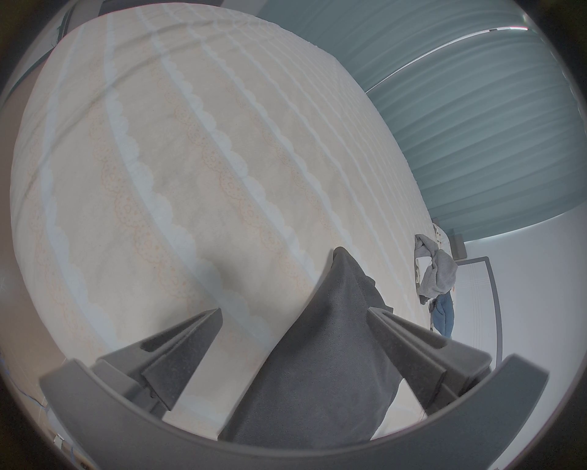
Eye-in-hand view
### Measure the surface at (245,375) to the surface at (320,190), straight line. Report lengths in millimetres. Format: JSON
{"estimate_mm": 208}

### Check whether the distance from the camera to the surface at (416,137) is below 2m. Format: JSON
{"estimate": true}

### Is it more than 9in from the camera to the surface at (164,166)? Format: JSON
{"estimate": false}

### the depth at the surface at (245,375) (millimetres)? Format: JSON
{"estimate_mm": 95}

